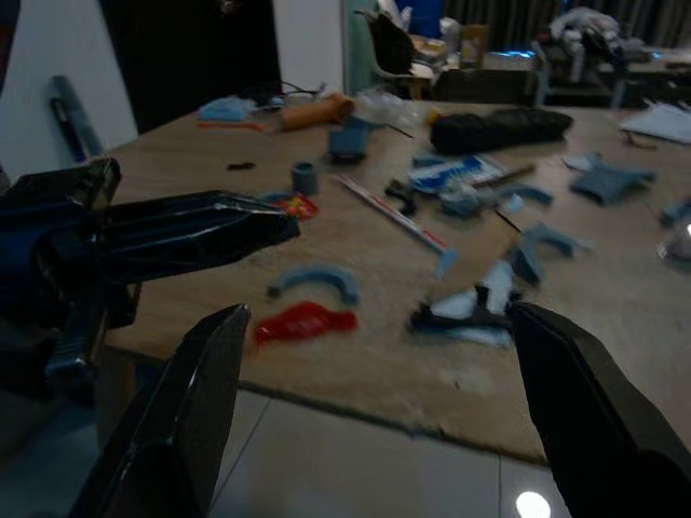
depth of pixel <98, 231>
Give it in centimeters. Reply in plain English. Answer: Relative to the camera, pixel <98, 231> sits at a depth of 16.1 centimeters.
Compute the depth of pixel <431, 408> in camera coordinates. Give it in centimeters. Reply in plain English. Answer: From the viewpoint of this photo, pixel <431, 408> is 22.2 centimeters away.
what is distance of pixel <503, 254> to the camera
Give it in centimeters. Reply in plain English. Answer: Measured from the camera, pixel <503, 254> is 34.9 centimeters away.
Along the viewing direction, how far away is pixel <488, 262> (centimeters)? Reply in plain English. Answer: From the viewpoint of this photo, pixel <488, 262> is 33.8 centimeters away.
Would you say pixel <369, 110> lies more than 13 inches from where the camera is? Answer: Yep.
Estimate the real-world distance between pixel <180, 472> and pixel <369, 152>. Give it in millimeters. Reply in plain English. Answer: The vector from pixel <180, 472> to pixel <369, 152> has a length of 557 millimeters.
